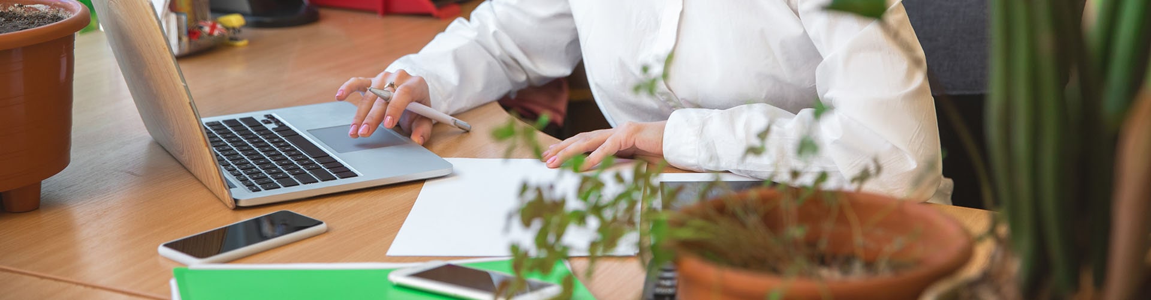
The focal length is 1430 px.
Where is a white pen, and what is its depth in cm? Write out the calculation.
Position in the image: (425, 111)
Edge pixels: (367, 88), (471, 129)
Apparent size = sqrt((471 - 367)**2 + (129 - 88)**2) = 112 px
True size ~ 11.8 cm
Depth = focal length * true size / apparent size = 1430 * 11.8 / 112 = 150.7 cm
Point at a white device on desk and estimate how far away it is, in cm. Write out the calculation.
Position in the image: (243, 238)
Edge pixels: (161, 255), (322, 222)
Apparent size = sqrt((322 - 161)**2 + (255 - 222)**2) = 164 px
True size ~ 13.9 cm
Depth = focal length * true size / apparent size = 1430 * 13.9 / 164 = 121.2 cm
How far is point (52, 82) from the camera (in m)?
1.251
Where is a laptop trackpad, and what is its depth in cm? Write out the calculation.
Position in the image: (355, 144)
Edge pixels: (307, 132), (405, 141)
Apparent size = sqrt((405 - 307)**2 + (141 - 132)**2) = 98 px
True size ~ 10.1 cm
Depth = focal length * true size / apparent size = 1430 * 10.1 / 98 = 147.4 cm
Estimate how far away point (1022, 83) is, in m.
0.833
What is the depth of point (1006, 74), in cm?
83.8
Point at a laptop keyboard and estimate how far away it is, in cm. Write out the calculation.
Position in the image: (271, 153)
Edge pixels: (208, 136), (356, 176)
Apparent size = sqrt((356 - 208)**2 + (176 - 136)**2) = 153 px
True size ~ 14.9 cm
Depth = focal length * true size / apparent size = 1430 * 14.9 / 153 = 139.3 cm
